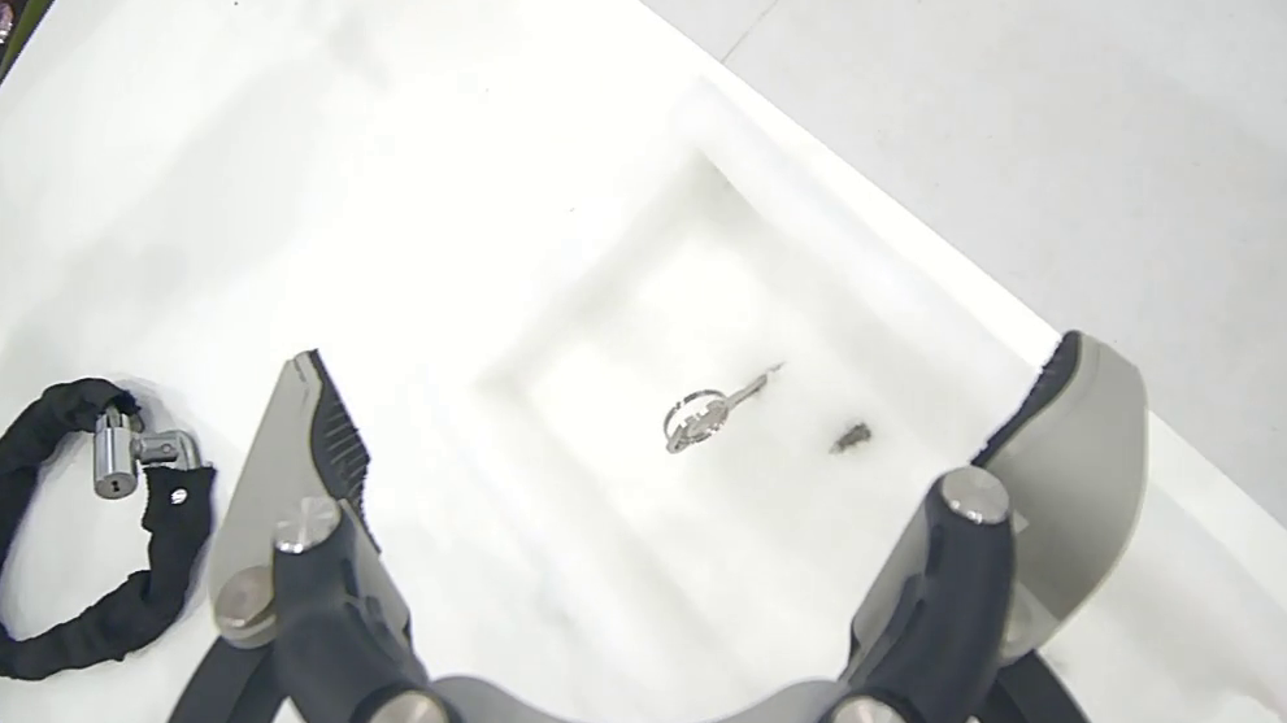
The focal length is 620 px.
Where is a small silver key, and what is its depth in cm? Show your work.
Location: (713, 413)
Endpoints: (665, 438), (775, 365)
Apparent size = √((775 - 665)² + (438 - 365)²) = 132 px
True size ≈ 5.0 cm
Distance from the camera = focal length · true size / apparent size = 620 · 5.0 / 132 = 23.5 cm
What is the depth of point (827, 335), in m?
0.225
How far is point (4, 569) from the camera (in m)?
0.371
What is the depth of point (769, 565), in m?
0.221
